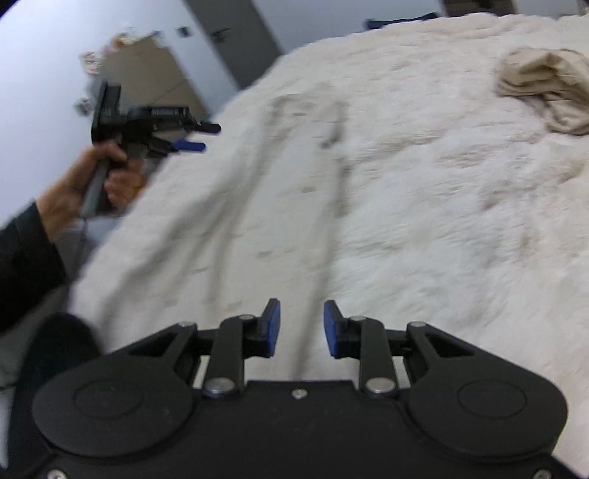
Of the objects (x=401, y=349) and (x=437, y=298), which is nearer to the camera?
(x=401, y=349)

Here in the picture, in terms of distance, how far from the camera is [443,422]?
0.042m

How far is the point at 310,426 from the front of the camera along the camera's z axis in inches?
1.80

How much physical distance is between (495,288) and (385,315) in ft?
0.255

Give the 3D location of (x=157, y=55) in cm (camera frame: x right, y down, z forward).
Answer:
(-79.1, -106.8, 106.8)

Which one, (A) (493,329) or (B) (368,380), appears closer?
(B) (368,380)

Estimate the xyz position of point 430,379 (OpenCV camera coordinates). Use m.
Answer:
(0.031, 0.032, 0.056)

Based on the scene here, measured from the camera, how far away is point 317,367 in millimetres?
171

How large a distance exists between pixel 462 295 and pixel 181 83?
1.654 metres

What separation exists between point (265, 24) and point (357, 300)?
315.2 centimetres

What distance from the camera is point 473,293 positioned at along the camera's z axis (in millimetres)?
152

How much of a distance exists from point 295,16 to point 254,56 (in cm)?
59.3

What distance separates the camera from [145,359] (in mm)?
62

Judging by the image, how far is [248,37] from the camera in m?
2.089

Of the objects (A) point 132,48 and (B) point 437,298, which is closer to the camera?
(B) point 437,298

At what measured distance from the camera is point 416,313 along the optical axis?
16.2cm

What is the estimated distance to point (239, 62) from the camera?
2.105 metres

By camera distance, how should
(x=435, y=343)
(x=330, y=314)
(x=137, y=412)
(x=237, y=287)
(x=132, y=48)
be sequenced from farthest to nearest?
(x=132, y=48)
(x=237, y=287)
(x=330, y=314)
(x=435, y=343)
(x=137, y=412)

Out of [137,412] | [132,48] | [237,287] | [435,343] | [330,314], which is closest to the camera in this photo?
[137,412]

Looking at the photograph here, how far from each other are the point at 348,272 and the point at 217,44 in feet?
8.605

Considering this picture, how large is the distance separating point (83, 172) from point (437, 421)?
15.77 inches

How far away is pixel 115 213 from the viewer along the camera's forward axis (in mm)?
294

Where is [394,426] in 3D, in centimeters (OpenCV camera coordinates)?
(1.8, 3.5, 4.4)
